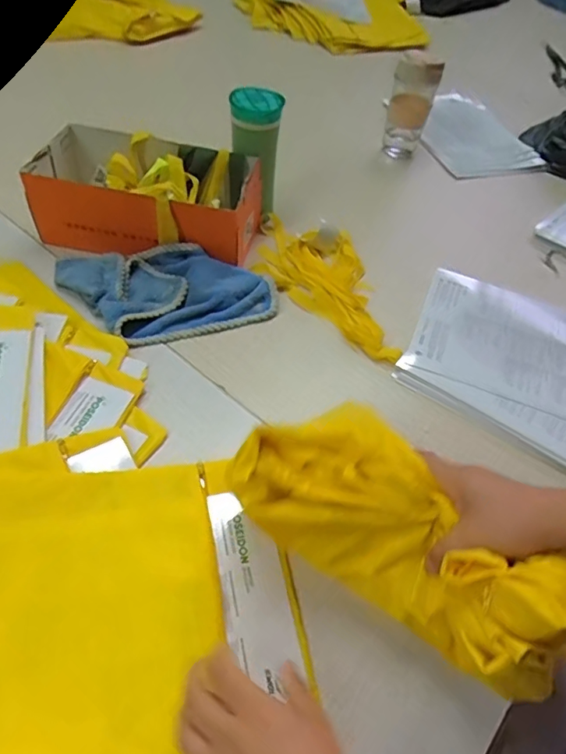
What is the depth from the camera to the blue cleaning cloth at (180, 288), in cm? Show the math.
Edges: (85, 304), (271, 281)
Real span across the view ≈ 25.4 cm
Span in pixels = sqrt((271 - 85)^2 + (304 - 281)^2) = 187 px
Focal length ≈ 520 px
Depth = focal length * real span / span in pixels = 520 * 25.4 / 187 = 70.6 cm
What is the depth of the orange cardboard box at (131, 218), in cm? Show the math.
Edges: (21, 179), (261, 215)
Real span across the view ≈ 35.6 cm
Span in pixels = sqrt((261 - 21)^2 + (215 - 179)^2) = 243 px
Depth = focal length * real span / span in pixels = 520 * 35.6 / 243 = 76.2 cm
